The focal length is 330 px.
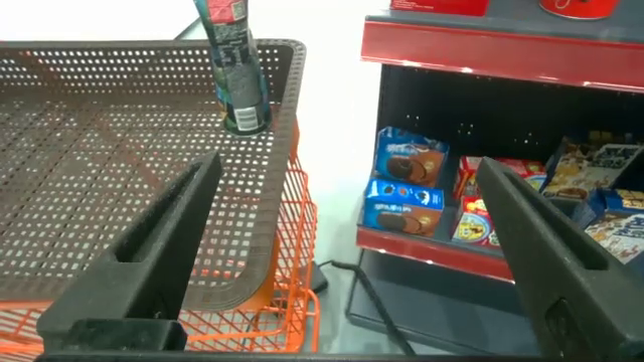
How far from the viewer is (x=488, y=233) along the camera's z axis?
0.626m

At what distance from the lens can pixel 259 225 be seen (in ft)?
0.873

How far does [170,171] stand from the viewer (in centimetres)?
41.0

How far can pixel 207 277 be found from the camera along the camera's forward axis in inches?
12.51

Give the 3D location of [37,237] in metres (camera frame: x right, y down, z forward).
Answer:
(-0.303, 0.056, 0.347)

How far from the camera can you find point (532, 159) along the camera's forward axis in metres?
0.723

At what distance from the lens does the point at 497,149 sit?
0.739 meters

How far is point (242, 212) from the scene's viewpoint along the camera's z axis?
36.7 centimetres

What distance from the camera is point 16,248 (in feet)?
1.118

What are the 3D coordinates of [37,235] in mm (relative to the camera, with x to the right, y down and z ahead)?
(-304, 54, 348)

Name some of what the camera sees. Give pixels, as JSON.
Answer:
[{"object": "chip can", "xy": [232, 75]}]
